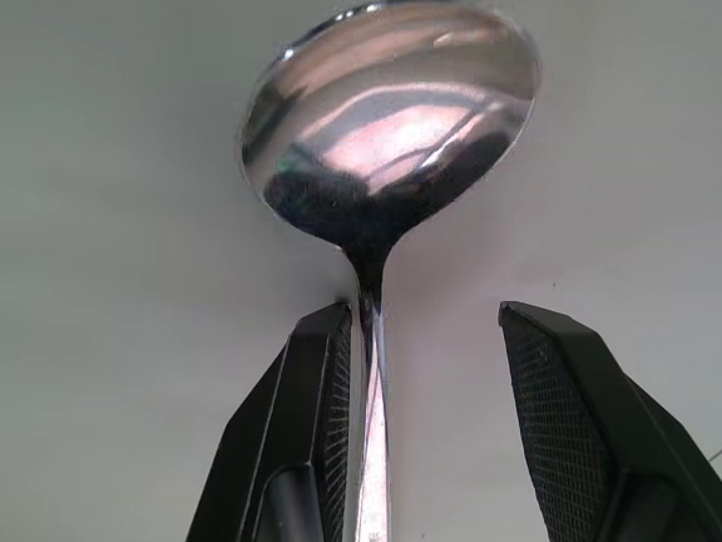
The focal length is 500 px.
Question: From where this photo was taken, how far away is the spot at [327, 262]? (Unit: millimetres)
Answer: Looks like 98 millimetres.

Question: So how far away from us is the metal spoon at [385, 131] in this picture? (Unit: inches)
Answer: 3.3 inches or so.

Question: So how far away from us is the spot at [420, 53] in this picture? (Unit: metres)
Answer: It's 0.078 metres away.

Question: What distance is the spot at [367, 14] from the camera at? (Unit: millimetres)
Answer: Somewhere near 73 millimetres.

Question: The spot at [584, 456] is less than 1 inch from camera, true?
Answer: no

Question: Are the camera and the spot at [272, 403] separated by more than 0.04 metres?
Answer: yes

